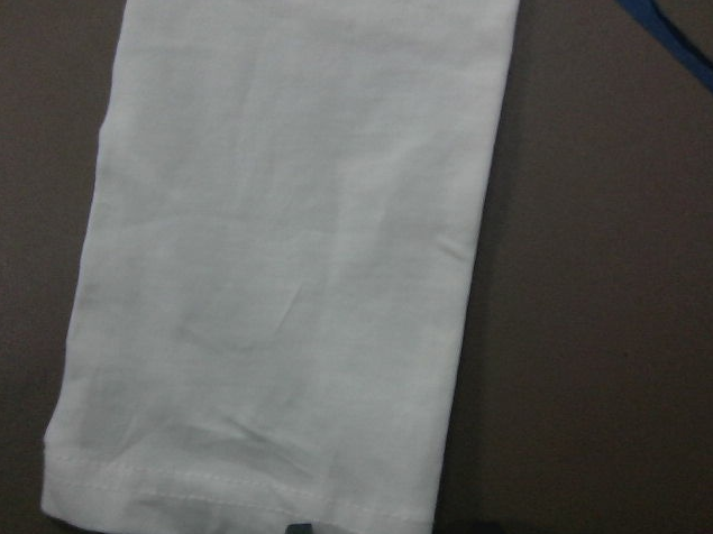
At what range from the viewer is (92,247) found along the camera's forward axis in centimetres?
17.1

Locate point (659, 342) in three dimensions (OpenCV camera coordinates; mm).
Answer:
(89, 22, 153)

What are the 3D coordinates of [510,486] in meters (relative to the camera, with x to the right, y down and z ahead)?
(0.045, 0.064, 0.151)

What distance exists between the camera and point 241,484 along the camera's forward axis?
155 millimetres

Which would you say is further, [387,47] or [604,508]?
[387,47]

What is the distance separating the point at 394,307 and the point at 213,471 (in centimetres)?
7.3

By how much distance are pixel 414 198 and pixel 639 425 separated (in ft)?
0.307

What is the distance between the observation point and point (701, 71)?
16.2 centimetres

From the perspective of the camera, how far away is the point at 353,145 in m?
0.168

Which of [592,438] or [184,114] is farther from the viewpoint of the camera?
[184,114]

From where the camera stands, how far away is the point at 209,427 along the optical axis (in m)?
0.158

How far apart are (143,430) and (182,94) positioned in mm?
110

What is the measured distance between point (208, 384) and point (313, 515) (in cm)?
5.0

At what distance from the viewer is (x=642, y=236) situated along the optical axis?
0.157 meters

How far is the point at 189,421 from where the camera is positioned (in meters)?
0.159

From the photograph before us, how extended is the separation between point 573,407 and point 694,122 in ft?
0.312

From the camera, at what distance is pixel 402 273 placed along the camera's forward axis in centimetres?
15.9

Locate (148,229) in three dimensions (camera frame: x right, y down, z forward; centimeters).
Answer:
(-6.7, -1.2, 17.0)

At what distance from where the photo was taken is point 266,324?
0.529 feet

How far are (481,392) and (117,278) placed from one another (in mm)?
120
